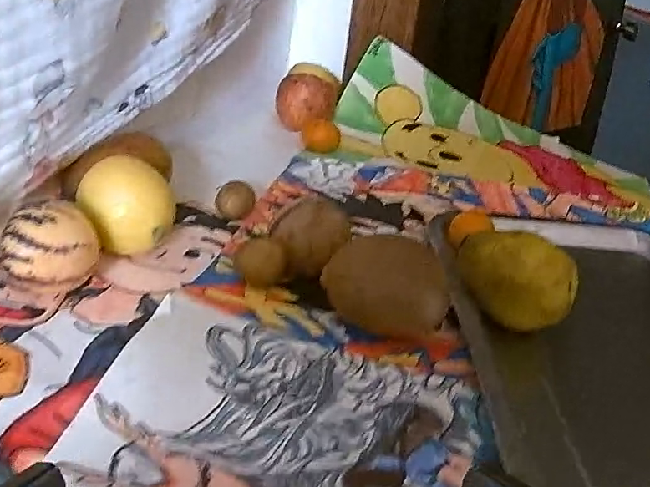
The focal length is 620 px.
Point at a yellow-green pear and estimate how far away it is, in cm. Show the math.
Location: (518, 282)
Endpoints: (517, 230), (517, 332)
Apparent span = 332 - 230 = 102 px
Physical span ≈ 5.6 cm
Depth = focal length * physical span / apparent span = 620 * 5.6 / 102 = 34.0 cm
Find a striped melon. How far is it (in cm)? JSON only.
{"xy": [50, 245], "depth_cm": 28.6}
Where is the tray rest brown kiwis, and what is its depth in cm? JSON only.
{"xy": [384, 286], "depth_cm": 29.9}
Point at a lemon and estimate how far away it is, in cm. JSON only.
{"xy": [125, 203], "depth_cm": 33.1}
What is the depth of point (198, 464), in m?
0.227
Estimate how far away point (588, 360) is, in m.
0.311
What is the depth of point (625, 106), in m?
1.624
